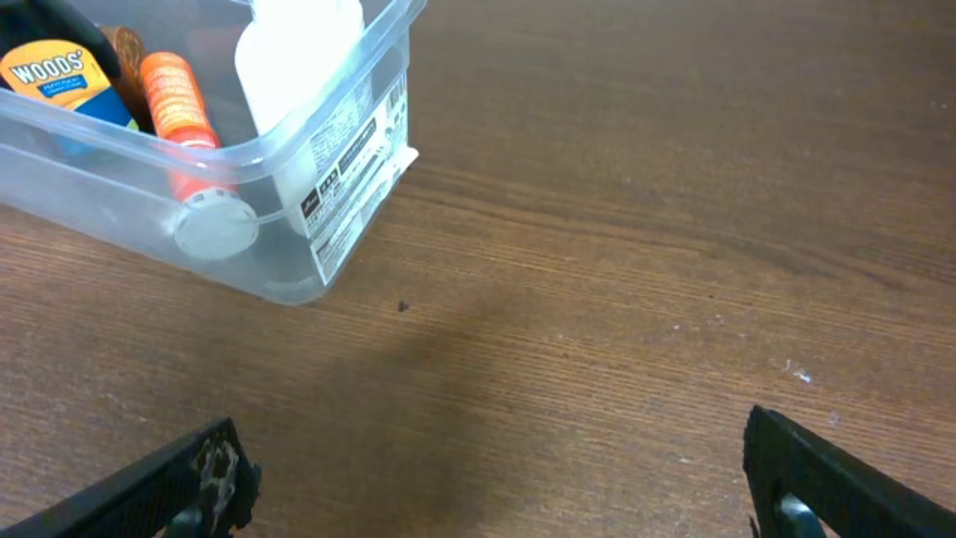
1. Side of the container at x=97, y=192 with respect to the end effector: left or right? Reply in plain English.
With respect to the fingers, the container at x=97, y=192 is located on the left.
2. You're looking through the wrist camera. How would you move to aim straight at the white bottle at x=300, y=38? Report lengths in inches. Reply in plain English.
The horizontal and vertical correction to target the white bottle at x=300, y=38 is 2.4 in left and 2.9 in up.
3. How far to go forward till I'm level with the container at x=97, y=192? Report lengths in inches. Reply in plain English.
Along where the gripper points, the separation between its tips and the container at x=97, y=192 is 4.2 in.
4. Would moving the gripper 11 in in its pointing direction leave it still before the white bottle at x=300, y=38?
no
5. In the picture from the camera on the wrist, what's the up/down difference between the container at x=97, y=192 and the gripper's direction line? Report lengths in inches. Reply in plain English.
From the hand camera's perspective, the container at x=97, y=192 is offset from the gripper centerline by 0.8 in up.
